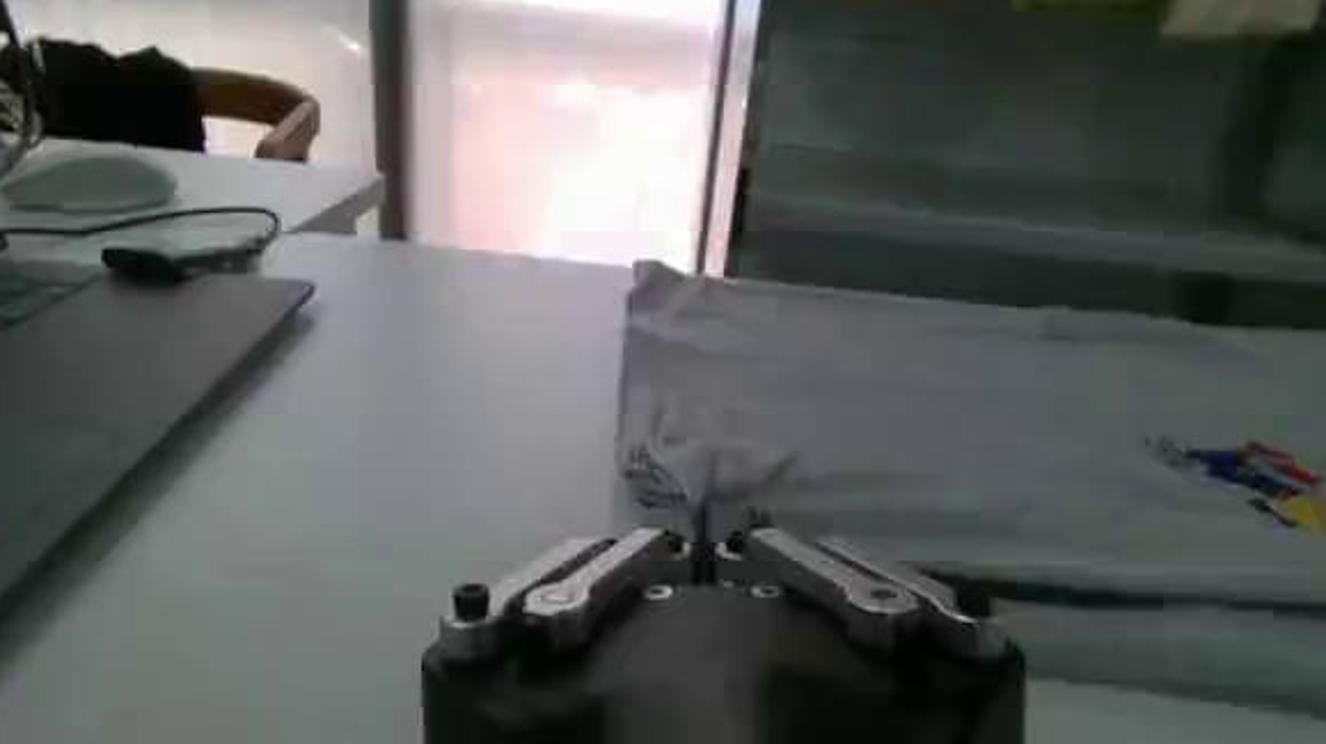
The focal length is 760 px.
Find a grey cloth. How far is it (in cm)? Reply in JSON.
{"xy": [928, 426], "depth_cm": 32.1}
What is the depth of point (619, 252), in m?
1.686
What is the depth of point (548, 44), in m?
1.538
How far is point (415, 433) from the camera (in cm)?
30.7
